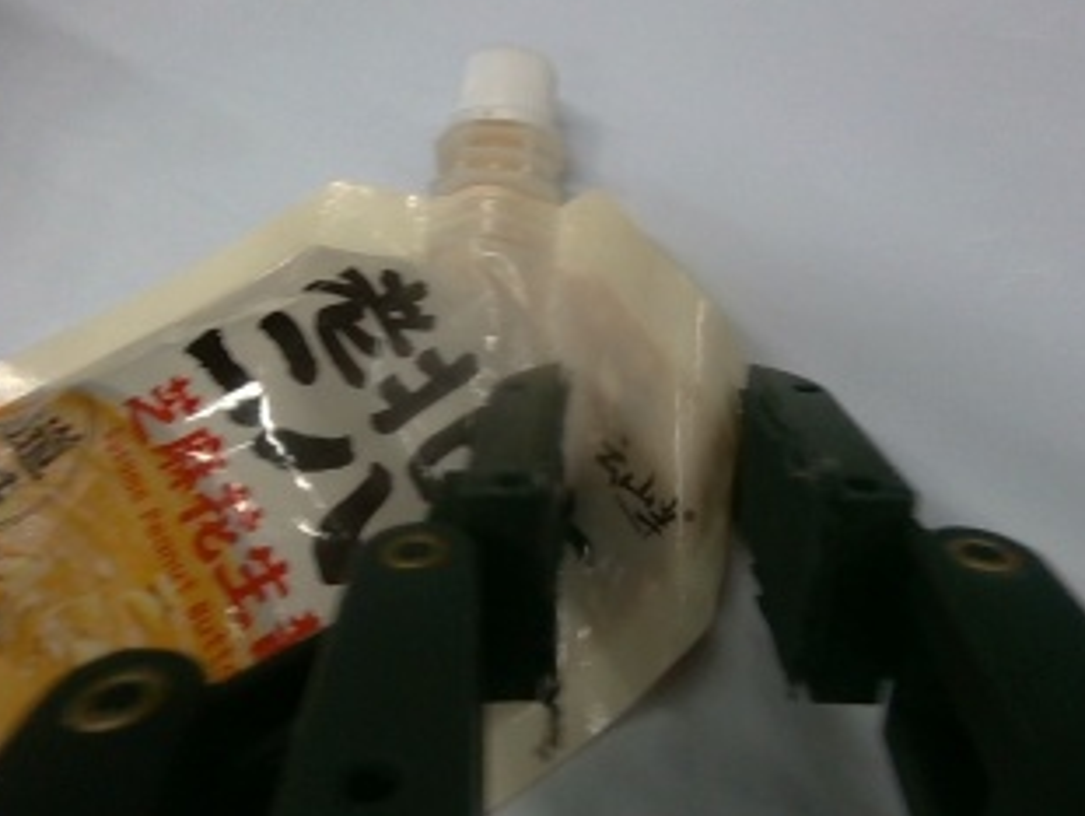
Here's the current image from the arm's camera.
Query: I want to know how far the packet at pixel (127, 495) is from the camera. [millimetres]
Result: Maybe 97 millimetres.
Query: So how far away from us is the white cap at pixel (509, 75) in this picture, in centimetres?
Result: Roughly 13 centimetres.
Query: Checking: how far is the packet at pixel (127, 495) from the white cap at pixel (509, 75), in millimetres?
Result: Somewhere around 86 millimetres.
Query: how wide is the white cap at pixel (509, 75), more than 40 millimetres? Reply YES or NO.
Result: NO
